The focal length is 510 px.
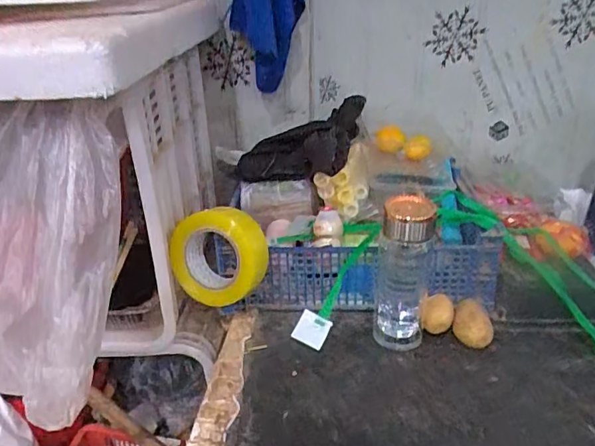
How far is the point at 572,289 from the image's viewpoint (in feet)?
2.257

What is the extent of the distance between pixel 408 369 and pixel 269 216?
31.8 centimetres

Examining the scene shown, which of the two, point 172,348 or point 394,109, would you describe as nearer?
point 172,348

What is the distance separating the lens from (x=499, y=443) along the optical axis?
518 mm

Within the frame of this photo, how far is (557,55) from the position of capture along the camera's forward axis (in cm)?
81.6

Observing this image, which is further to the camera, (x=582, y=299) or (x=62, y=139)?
(x=582, y=299)

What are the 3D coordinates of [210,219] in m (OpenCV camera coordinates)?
(-0.110, -0.005, 0.643)

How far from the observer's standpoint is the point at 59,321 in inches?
19.37

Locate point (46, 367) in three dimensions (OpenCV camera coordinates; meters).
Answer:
(-0.244, 0.140, 0.492)

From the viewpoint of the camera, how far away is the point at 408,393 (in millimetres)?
573

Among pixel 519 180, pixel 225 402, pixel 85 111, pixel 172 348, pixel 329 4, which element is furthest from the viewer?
pixel 519 180

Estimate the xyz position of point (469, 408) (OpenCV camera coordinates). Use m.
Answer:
(0.188, 0.203, 0.554)

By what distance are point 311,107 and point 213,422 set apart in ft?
1.744

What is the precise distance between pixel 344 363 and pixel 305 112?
439mm

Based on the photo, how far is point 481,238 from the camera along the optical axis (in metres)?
0.654

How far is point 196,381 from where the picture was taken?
0.945 m

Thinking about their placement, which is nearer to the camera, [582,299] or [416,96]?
[582,299]

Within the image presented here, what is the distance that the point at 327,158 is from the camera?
737mm

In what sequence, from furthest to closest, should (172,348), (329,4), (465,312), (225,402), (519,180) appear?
1. (519,180)
2. (329,4)
3. (172,348)
4. (465,312)
5. (225,402)

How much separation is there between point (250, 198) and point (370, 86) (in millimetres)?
289

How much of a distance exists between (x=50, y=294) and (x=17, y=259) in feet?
0.203

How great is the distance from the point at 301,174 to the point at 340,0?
29.8 centimetres

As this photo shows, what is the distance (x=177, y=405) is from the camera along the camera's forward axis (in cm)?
95.4
